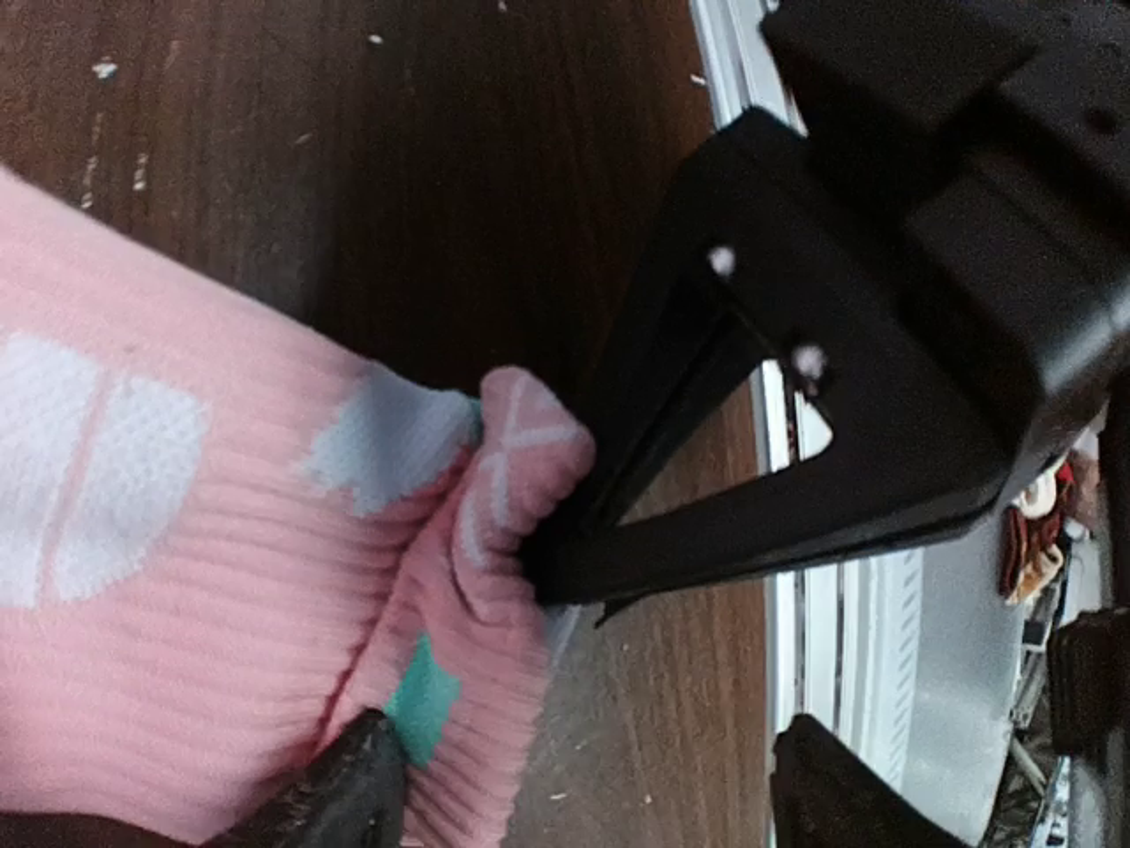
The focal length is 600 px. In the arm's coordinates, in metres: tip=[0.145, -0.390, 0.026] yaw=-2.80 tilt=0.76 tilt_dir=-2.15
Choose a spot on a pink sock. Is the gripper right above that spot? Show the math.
Pink sock: pixel (260, 534)
Spot straight below the gripper: (506, 696)
Error right in the image ≈ -0.047 m
Error up in the image ≈ 0.038 m
Image right, in the arm's axes = (cos(yaw), sin(yaw)) = (cos(-2.80), sin(-2.80)) = (-0.942, -0.335)
Image up, in the arm's axes = (-sin(yaw), cos(yaw)) = (0.335, -0.942)
Move = error right × image right + error up × image up = -0.047 × (-0.942, -0.335) + 0.038 × (0.335, -0.942) = (0.057, -0.020) m
Target = tip + move = (0.145, -0.390) + (0.057, -0.020) = (0.202, -0.410) m
Length of the move = √(0.057² + (-0.020)²) = 0.060 m
Lined up (within 0.02 m)? 0.060 ≥ 0.02, so no
